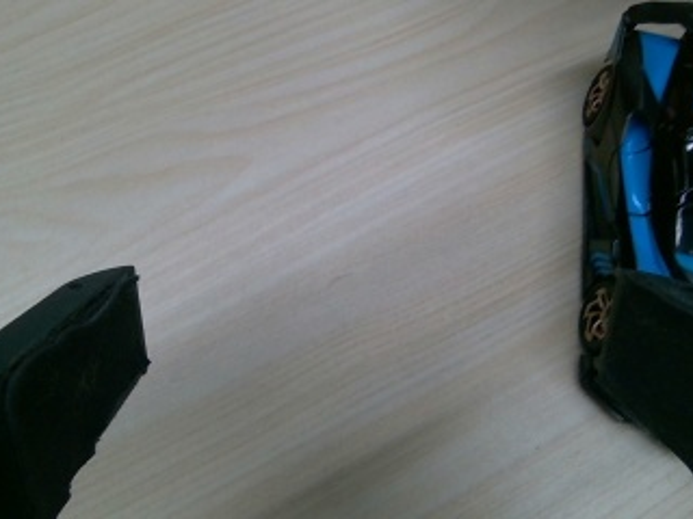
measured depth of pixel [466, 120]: 18.9cm
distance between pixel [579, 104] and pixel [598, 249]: 7.3cm
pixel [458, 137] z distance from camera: 18.5cm
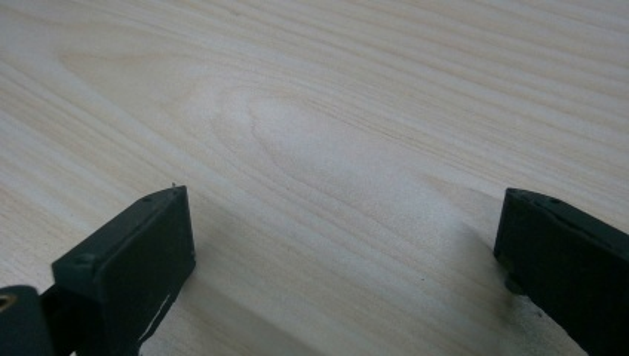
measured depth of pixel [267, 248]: 9.8cm
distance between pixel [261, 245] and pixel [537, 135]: 10.6cm
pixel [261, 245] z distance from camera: 9.9cm
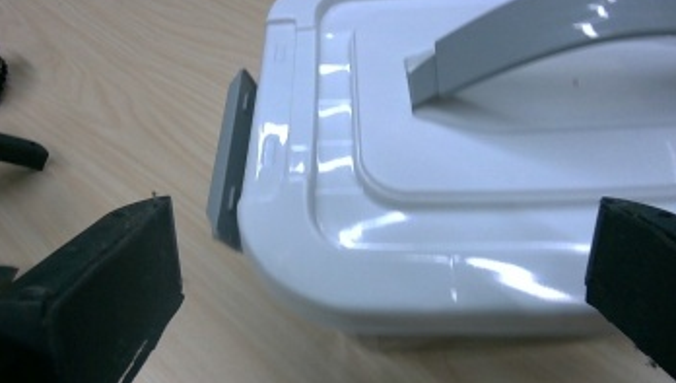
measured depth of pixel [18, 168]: 32.4cm
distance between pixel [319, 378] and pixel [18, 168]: 28.1cm
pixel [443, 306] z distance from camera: 15.0cm
